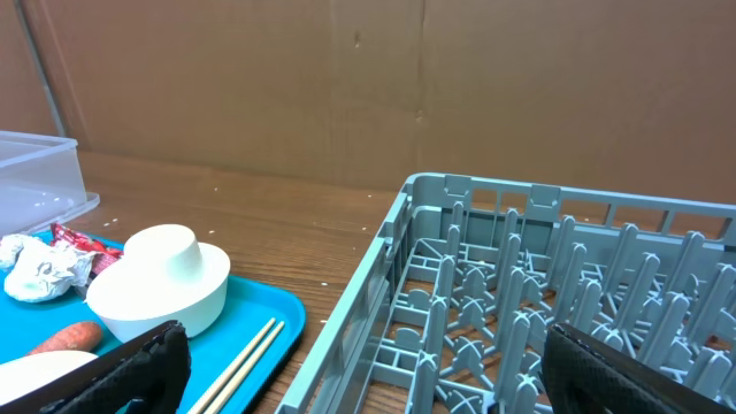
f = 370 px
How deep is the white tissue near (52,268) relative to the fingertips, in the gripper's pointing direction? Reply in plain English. The forward distance from the fingertips along the tool axis to the white tissue near (52,268) is 0.236 m.
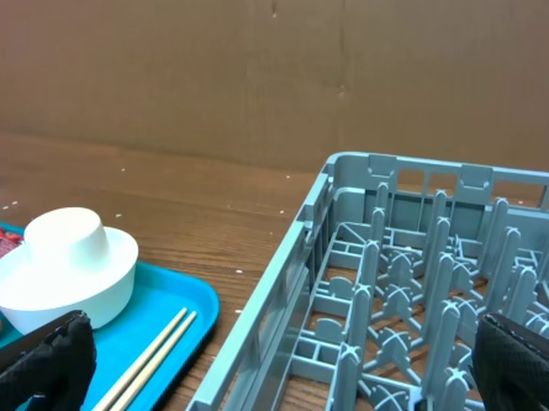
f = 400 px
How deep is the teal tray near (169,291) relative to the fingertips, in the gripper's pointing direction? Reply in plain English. The forward distance from the fingertips along the tool axis to the teal tray near (169,291) is 0.235 m.
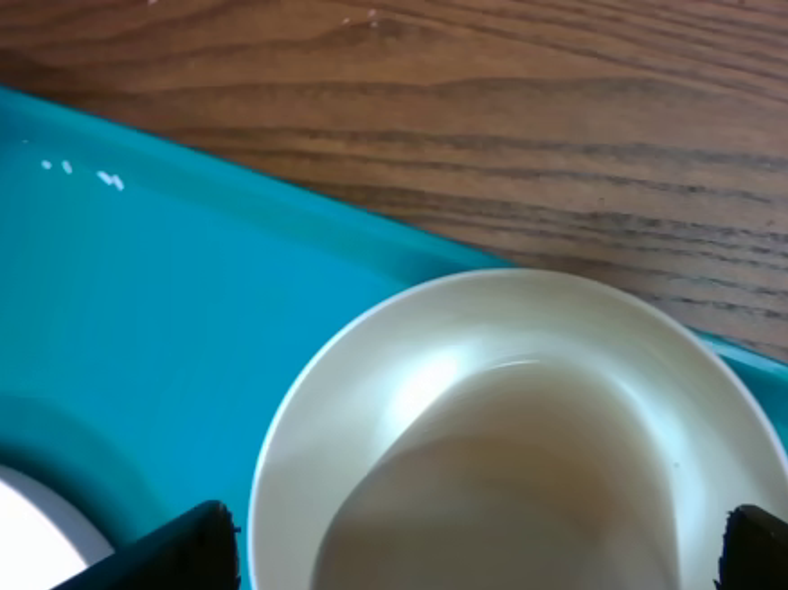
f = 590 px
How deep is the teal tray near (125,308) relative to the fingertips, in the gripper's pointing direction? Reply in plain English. The forward distance from the fingertips along the tool axis to the teal tray near (125,308) is 0.110 m.
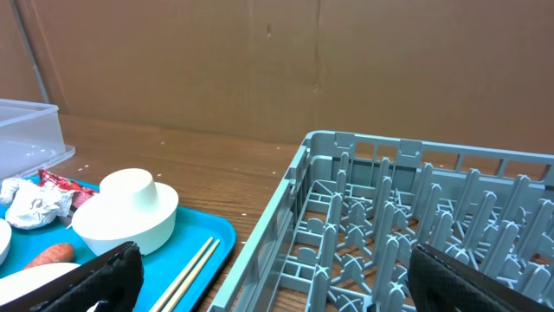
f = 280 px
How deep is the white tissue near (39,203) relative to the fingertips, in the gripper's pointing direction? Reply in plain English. The forward distance from the fingertips along the tool axis to the white tissue near (39,203) is 0.235 m.
